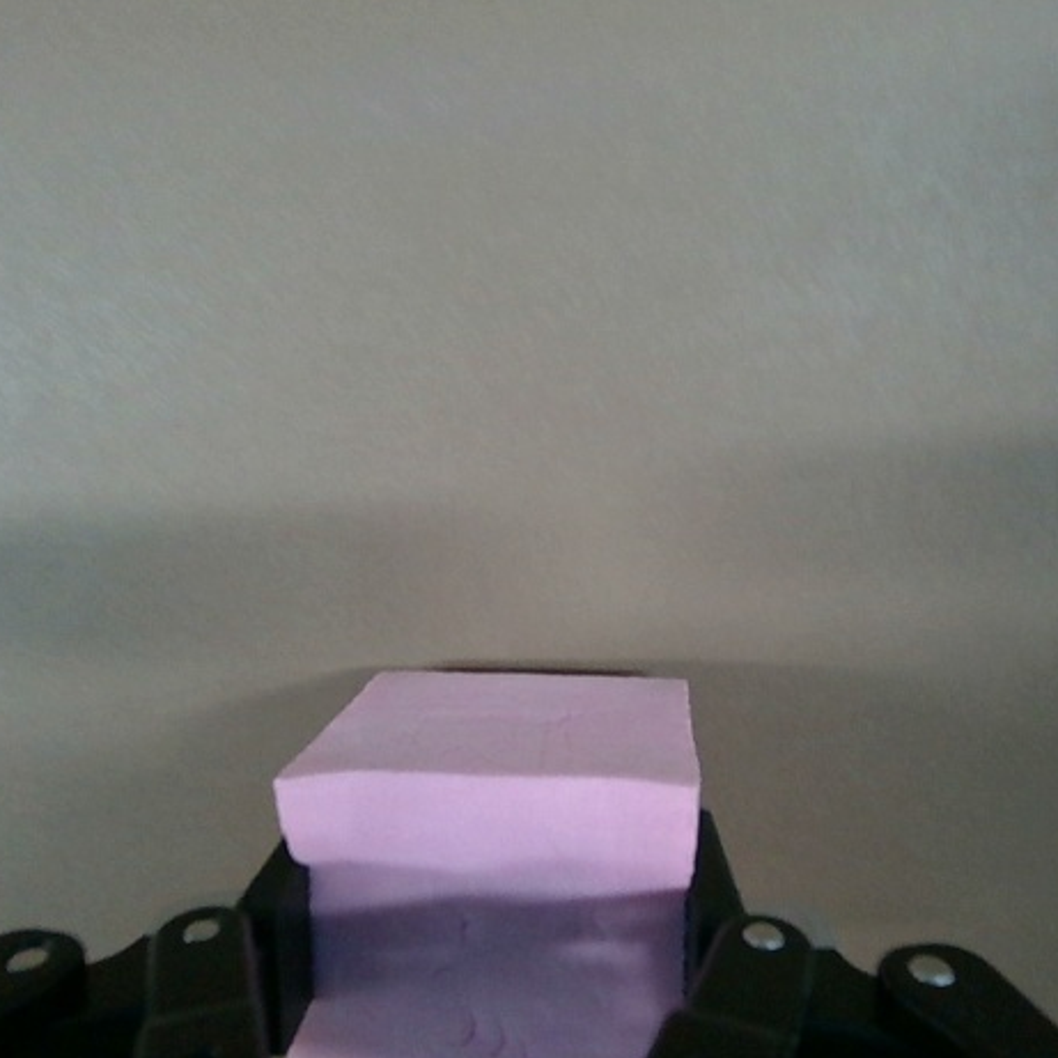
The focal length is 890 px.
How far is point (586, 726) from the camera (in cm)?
14.7
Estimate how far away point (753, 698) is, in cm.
19.8
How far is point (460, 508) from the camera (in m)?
0.192
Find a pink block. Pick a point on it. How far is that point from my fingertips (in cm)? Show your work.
Where the fingertips would meet: at (506, 876), depth ~ 16.4 cm
Pink block: at (492, 829), depth ~ 12.5 cm
Forward = object depth - fingertip depth = 12.5 - 16.4 = -3.9 cm
Right of the fingertips ~ 0.0 cm
Down from the fingertips ~ -2.1 cm
Straight-line distance = sqrt(forward**2 + right**2 + down**2) = sqrt((-3.9)**2 + 0.0**2 + (-2.1)**2) = 4.4 cm
